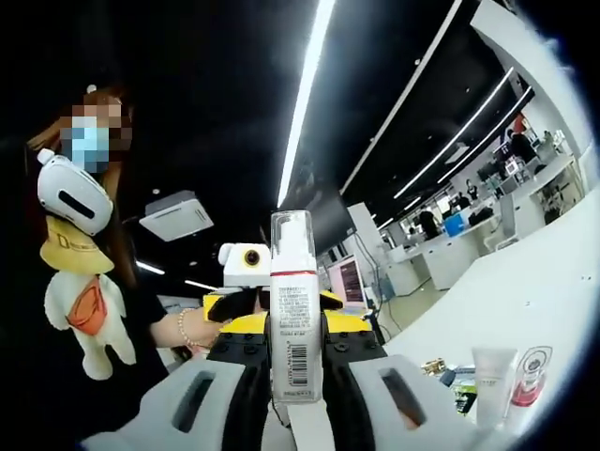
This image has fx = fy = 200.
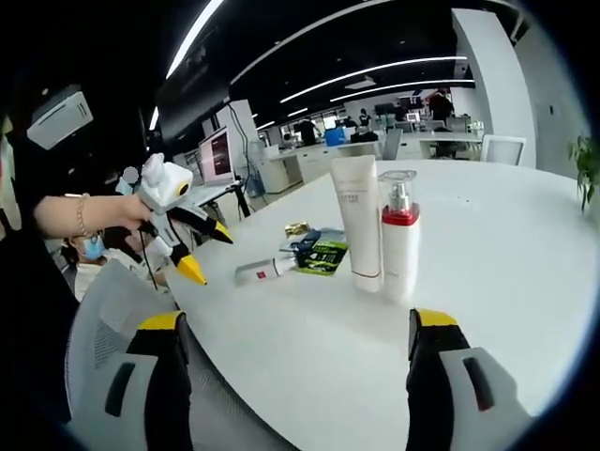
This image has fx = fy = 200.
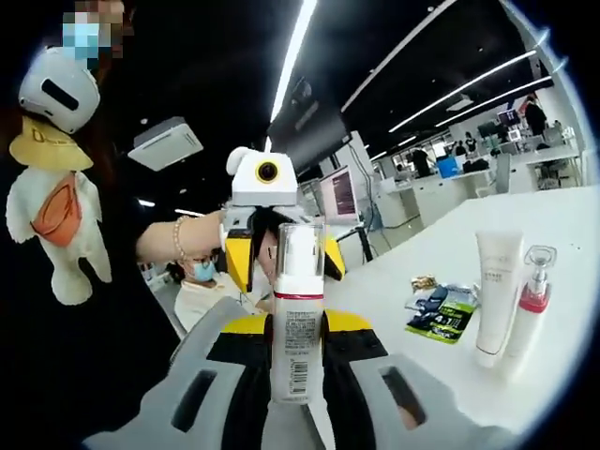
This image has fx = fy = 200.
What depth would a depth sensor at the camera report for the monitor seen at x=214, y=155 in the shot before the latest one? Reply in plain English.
Somewhere near 0.82 m.
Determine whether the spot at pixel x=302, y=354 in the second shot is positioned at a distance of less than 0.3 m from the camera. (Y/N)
Y.
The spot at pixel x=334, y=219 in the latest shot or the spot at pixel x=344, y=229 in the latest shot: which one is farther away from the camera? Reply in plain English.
The more distant is the spot at pixel x=334, y=219 in the latest shot.
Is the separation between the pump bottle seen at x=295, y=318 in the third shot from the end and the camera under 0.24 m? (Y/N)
Y.
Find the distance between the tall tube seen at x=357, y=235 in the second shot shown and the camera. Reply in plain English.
0.23 m or so.
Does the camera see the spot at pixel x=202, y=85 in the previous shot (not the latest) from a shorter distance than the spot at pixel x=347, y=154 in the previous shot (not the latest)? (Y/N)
Y.
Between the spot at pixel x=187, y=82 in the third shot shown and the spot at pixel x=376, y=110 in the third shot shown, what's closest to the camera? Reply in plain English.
The spot at pixel x=187, y=82 in the third shot shown sits closer.
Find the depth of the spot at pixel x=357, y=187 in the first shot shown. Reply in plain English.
Estimated at 4.35 m.
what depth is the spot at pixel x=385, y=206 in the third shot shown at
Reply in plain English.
The spot at pixel x=385, y=206 in the third shot shown sits about 3.60 m away.
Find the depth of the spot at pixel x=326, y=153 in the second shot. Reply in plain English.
About 2.75 m from the camera.
